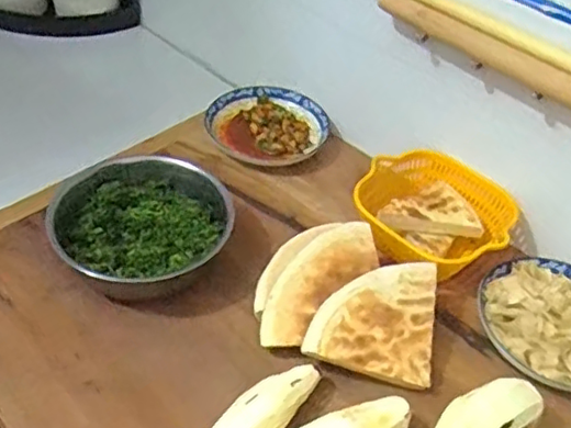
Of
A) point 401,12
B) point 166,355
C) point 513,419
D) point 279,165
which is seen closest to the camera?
point 513,419

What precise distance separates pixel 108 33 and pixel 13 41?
16.1 cm

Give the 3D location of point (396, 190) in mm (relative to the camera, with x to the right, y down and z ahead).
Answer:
(146, -31, 870)

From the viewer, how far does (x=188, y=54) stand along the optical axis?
1324 mm

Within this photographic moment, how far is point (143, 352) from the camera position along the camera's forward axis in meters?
0.673

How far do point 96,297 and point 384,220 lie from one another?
0.346m

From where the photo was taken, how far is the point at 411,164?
860 mm

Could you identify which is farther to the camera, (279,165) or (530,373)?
(279,165)

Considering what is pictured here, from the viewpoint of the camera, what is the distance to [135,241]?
0.758 m

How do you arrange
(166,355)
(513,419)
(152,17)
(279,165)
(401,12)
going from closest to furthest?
(513,419)
(166,355)
(401,12)
(279,165)
(152,17)

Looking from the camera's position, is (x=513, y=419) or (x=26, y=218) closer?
(x=513, y=419)

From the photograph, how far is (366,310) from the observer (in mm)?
678

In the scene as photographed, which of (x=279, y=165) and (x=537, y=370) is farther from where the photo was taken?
(x=279, y=165)

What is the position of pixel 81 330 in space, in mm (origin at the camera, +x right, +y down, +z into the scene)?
(-210, 120, 681)

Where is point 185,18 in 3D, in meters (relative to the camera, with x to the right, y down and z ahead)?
(-0.188, -0.367, 1.234)

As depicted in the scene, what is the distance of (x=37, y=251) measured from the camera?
2.494ft

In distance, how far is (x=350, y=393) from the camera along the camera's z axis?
0.670 m

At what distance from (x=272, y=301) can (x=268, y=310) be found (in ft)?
0.033

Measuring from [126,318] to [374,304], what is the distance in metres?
0.261

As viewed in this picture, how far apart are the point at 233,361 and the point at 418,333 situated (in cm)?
19.1

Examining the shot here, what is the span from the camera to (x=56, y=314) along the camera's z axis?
0.705 m

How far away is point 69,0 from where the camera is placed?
1128 millimetres

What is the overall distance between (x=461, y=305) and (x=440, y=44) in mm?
304
